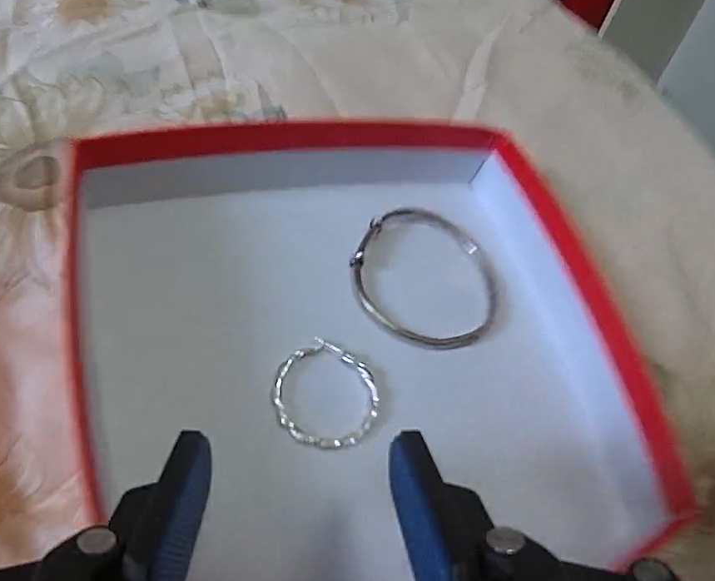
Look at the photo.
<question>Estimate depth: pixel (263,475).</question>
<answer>0.162 m</answer>
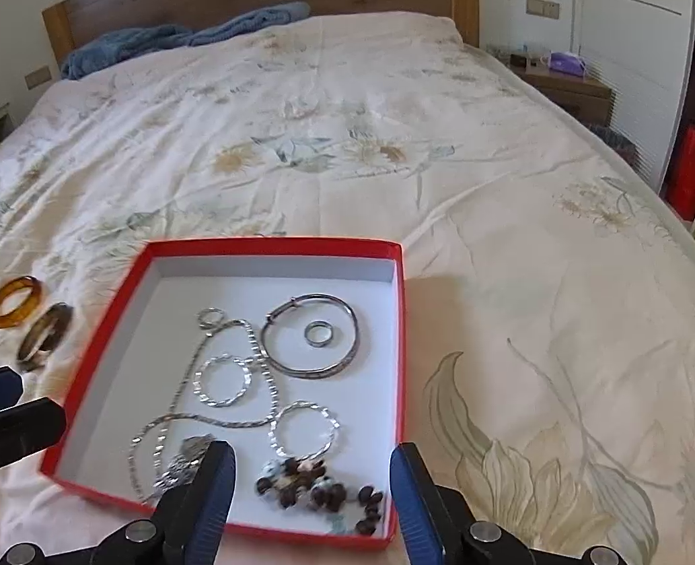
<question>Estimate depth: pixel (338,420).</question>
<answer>0.240 m</answer>
